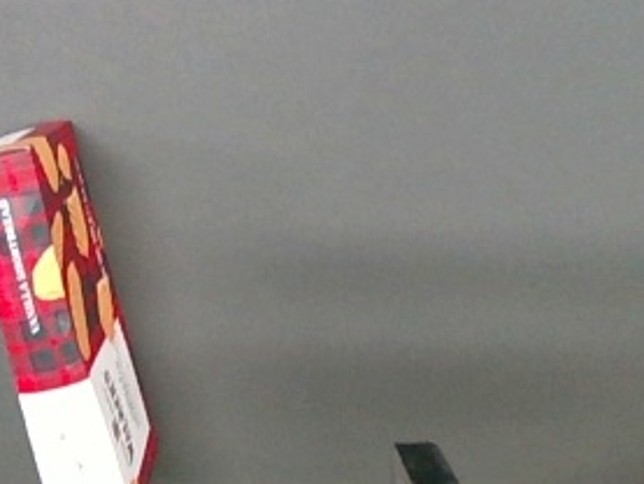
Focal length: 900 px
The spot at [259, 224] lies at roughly 541 mm from the camera.
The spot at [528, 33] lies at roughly 529 mm from the camera.
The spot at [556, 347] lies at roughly 578 mm from the camera.
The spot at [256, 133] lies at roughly 528 mm from the camera.
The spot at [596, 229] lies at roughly 562 mm from the camera.
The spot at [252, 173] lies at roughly 533 mm from the camera.
